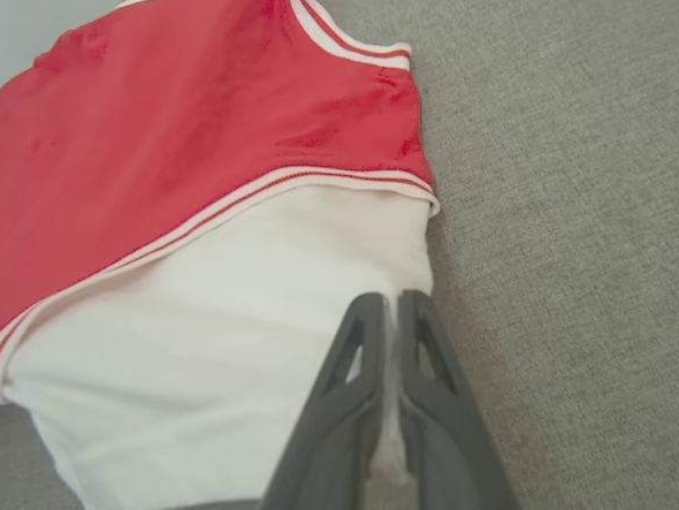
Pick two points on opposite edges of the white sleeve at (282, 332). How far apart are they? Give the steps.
Actual size ≈ 12.6 cm
Edges: (51, 456), (428, 256)
Size in pixels = √((428 − 51)² + (456 − 256)²) = 427 px
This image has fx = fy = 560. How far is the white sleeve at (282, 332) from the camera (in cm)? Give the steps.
Distance = focal length × actual size ÷ size in pixels = 560 × 12.6 ÷ 427 = 16.5 cm
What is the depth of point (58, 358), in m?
0.165
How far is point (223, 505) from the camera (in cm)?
17.6
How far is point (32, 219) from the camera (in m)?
0.250
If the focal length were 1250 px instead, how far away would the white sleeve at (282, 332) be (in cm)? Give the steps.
Distance = focal length × actual size ÷ size in pixels = 1250 × 12.6 ÷ 427 = 36.9 cm
